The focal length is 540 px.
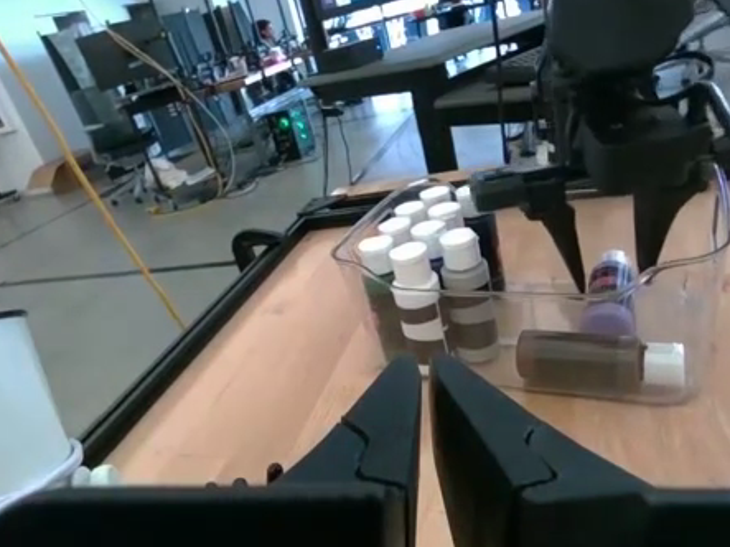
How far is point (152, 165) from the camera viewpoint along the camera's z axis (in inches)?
186.23

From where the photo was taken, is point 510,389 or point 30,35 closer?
point 510,389

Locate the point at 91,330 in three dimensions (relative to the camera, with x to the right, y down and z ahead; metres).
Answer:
(-1.403, 0.292, 2.731)

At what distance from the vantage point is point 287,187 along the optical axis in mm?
4222

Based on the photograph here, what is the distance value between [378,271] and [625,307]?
16.4cm

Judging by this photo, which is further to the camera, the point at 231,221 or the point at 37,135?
the point at 37,135

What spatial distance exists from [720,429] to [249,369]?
36.1cm

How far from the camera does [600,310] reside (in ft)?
1.025

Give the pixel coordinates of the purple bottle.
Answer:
(608, 282)

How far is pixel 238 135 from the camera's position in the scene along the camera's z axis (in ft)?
16.032

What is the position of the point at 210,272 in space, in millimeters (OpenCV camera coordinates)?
(-878, -4, 3032)

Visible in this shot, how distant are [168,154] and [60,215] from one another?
1.301m

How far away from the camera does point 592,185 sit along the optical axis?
0.335 m

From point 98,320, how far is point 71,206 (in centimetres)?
302.8

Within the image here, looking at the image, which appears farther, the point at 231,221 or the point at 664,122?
the point at 231,221

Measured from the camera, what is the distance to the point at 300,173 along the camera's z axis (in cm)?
448.8

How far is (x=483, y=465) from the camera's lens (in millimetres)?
70

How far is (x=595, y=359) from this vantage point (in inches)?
13.15
